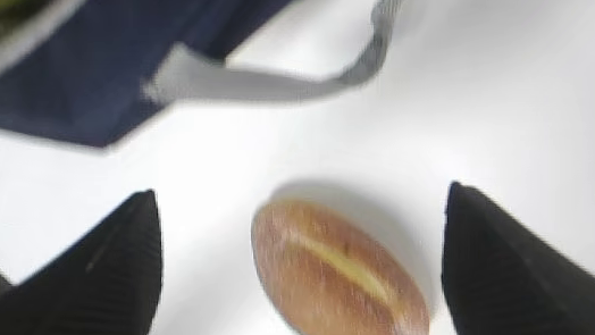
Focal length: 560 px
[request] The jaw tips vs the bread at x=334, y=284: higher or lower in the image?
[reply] Higher
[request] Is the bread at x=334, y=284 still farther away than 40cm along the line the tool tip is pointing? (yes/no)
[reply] No
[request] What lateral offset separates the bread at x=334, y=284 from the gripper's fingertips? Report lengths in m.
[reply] 0.022 right
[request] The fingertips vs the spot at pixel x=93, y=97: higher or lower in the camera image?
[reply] Lower
